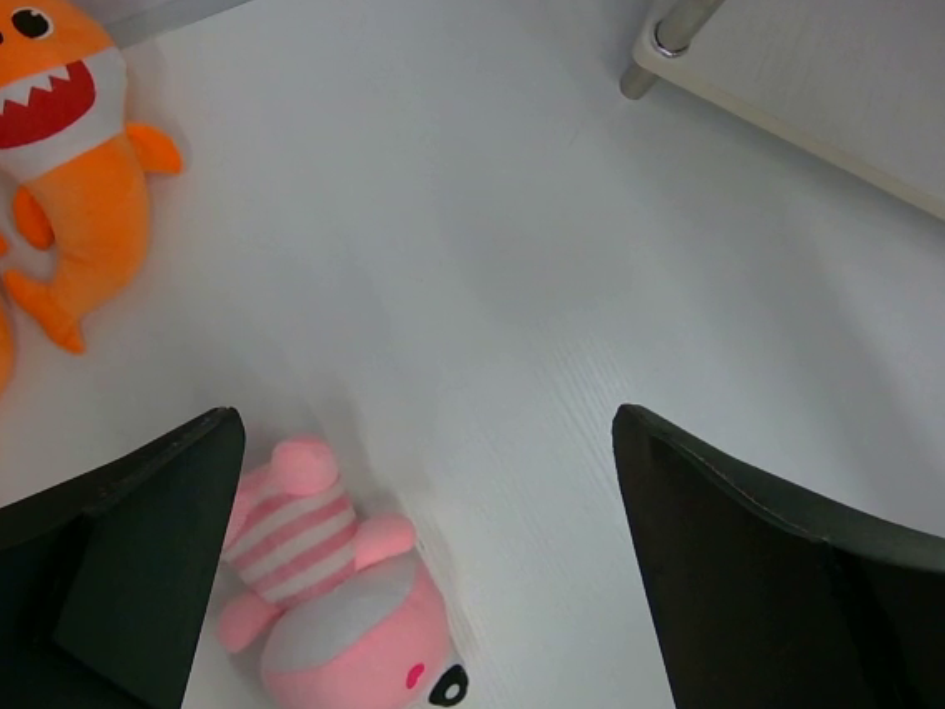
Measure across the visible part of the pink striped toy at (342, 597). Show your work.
Physical span ~ 12.1 cm
Endpoints: (262, 673), (415, 530)
Span in pixels = sqrt((415 - 262)**2 + (673 - 530)**2) = 209 px
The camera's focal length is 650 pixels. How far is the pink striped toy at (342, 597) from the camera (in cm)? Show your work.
Depth = focal length * physical span / span in pixels = 650 * 12.1 / 209 = 37.6 cm
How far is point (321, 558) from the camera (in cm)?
38.4
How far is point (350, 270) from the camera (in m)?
0.478
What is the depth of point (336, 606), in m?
0.375
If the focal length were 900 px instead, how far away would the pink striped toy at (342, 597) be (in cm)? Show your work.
Depth = focal length * physical span / span in pixels = 900 * 12.1 / 209 = 52.1 cm
